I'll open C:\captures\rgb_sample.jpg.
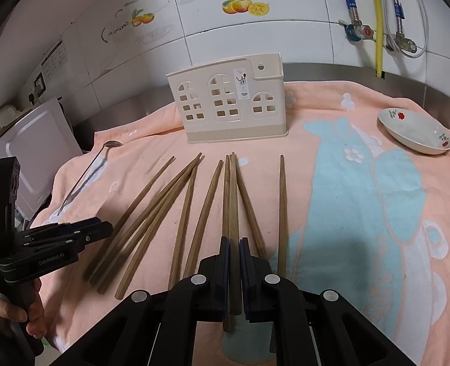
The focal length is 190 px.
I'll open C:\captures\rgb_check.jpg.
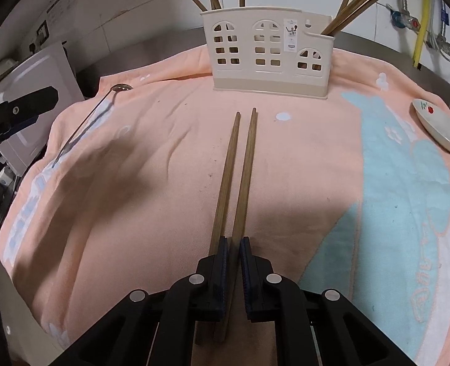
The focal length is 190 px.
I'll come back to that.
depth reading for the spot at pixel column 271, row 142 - 0.19 metres.
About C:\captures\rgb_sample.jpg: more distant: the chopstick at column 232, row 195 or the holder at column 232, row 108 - The holder.
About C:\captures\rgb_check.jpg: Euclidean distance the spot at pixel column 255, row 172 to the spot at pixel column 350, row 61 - 0.35 metres.
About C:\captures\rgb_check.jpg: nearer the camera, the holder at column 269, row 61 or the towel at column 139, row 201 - The towel.
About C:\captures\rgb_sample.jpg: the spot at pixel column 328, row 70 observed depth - 0.32 metres.
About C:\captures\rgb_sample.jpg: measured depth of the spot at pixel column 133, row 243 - 0.19 metres.
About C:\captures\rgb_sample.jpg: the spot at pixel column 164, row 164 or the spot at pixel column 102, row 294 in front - The spot at pixel column 102, row 294.
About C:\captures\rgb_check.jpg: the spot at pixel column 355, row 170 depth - 0.15 metres.
